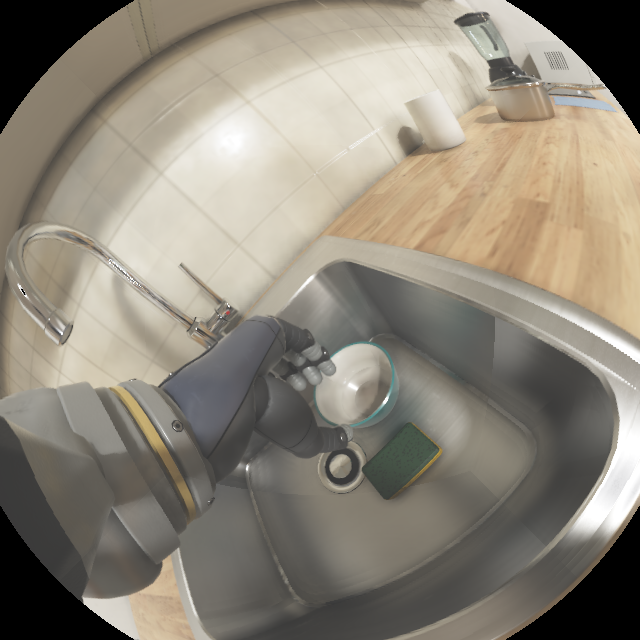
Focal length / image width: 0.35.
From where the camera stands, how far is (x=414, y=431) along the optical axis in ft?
0.778

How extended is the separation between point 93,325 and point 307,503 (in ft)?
1.693

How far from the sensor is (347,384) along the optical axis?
0.362 metres

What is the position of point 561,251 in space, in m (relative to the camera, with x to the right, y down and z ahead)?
(0.198, -0.056, 0.098)

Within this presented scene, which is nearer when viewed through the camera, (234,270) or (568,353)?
(568,353)

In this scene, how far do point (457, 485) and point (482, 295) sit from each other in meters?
0.226

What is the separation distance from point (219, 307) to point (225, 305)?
0.037 feet

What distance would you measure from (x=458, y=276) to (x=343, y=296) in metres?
0.207

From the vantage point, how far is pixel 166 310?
0.282 m

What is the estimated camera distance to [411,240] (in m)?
0.231

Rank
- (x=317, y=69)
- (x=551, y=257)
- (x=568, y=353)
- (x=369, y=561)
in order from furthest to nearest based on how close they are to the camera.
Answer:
(x=317, y=69) > (x=369, y=561) > (x=551, y=257) > (x=568, y=353)

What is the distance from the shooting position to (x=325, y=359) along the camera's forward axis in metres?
0.193

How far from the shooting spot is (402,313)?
0.918 ft

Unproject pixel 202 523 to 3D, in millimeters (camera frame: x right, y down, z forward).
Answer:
(-190, 329, 216)

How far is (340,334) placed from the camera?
0.381 metres

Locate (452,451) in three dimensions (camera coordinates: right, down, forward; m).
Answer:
(0.167, 0.166, 0.212)

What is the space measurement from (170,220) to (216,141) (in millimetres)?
160

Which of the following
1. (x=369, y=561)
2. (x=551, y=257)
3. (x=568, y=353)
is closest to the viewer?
(x=568, y=353)

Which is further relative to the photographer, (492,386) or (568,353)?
(492,386)

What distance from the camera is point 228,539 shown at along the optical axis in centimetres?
21.6

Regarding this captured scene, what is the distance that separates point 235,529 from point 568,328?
0.499 meters

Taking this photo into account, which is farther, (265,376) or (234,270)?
(234,270)

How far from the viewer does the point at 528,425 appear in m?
0.157
